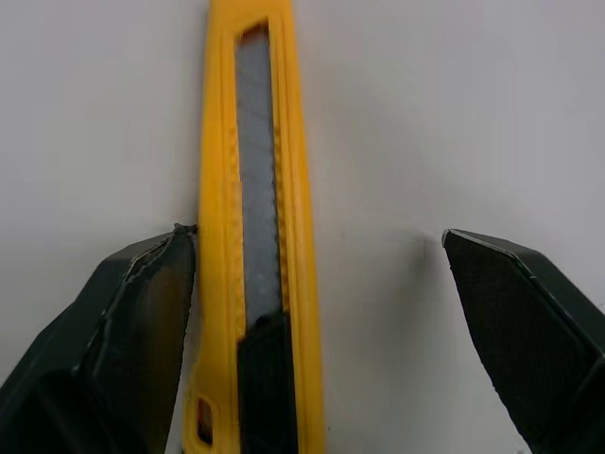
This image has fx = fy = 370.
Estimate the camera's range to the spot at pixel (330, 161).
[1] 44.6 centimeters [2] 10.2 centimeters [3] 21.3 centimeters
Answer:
2
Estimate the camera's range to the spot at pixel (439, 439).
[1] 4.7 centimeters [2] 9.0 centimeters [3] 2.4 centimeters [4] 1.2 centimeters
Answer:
2
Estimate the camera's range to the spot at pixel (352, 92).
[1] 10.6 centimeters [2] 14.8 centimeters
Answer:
1
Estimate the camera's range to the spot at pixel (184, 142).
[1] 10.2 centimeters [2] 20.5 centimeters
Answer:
1
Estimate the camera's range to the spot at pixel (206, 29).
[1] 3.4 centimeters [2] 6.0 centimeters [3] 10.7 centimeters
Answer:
3
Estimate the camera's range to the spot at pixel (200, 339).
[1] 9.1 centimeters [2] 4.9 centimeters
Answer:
1
